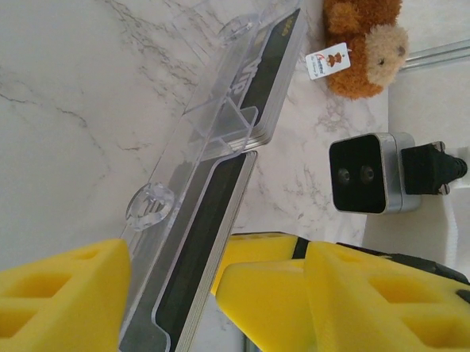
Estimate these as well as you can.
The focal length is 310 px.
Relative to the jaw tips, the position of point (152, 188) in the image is higher.
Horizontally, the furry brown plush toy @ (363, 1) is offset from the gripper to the right.
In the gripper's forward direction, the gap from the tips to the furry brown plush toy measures 0.38 m.
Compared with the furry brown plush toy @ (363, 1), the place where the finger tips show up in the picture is lower.
